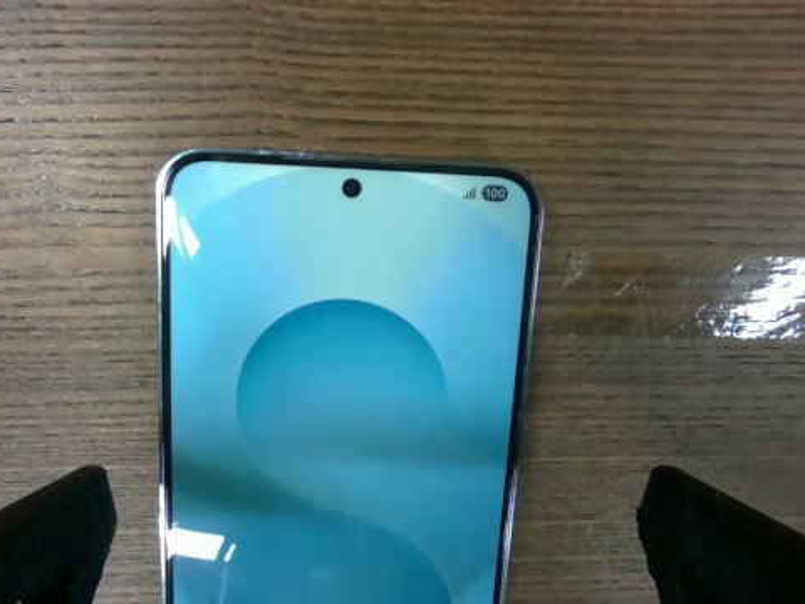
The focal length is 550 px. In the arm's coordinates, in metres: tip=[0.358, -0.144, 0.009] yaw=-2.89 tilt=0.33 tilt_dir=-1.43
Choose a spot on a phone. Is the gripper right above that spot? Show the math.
Phone: pixel (346, 386)
Where the gripper would land: (374, 456)
Offset right in the image ≈ -0.005 m
Offset up in the image ≈ 0.015 m
Image right, in the arm's axes = (cos(yaw), sin(yaw)) = (cos(-2.89), sin(-2.89)) = (-0.969, -0.249)
Image up, in the arm's axes = (-sin(yaw), cos(yaw)) = (0.249, -0.969)
Move = offset right × image right + offset up × image up = -0.005 × (-0.969, -0.249) + 0.015 × (0.249, -0.969) = (0.009, -0.013) m
New position = tip + move = (0.358, -0.144) + (0.009, -0.013) = (0.367, -0.157) m
Distance to move = √(0.009² + (-0.013)²) = 0.016 m
Lined up (within 0.02 m)? 0.016 < 0.02, so yes
